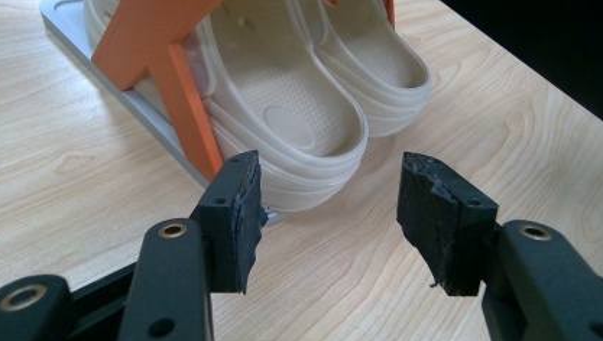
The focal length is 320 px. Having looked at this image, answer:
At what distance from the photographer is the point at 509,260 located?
63 mm

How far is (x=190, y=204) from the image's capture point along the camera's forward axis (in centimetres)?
19.8

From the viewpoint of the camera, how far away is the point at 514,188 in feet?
1.014

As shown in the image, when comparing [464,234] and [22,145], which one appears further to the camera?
[22,145]

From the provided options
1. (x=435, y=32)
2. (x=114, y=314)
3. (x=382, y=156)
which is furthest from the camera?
(x=435, y=32)

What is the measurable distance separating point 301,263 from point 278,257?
15mm

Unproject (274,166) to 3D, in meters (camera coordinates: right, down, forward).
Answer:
(-0.015, -0.002, 0.171)

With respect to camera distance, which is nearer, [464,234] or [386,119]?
[464,234]

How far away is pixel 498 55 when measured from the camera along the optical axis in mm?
489

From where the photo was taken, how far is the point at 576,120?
1.438 ft

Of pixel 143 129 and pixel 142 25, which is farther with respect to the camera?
pixel 143 129

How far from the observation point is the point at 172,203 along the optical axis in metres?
0.195

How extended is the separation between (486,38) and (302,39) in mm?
446

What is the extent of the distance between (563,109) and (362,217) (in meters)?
0.410

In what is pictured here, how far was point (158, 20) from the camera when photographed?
5.76 inches

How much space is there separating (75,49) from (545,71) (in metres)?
0.725

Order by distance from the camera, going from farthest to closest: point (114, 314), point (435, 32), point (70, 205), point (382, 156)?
point (435, 32)
point (382, 156)
point (70, 205)
point (114, 314)

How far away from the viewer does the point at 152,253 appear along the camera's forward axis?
65 millimetres

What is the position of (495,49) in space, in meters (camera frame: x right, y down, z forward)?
(0.308, -0.192, 0.498)

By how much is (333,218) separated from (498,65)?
40.9 cm

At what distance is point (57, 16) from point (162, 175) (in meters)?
0.163

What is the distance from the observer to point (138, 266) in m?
0.062

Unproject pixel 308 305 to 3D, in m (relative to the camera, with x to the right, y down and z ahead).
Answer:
(0.004, 0.080, 0.184)
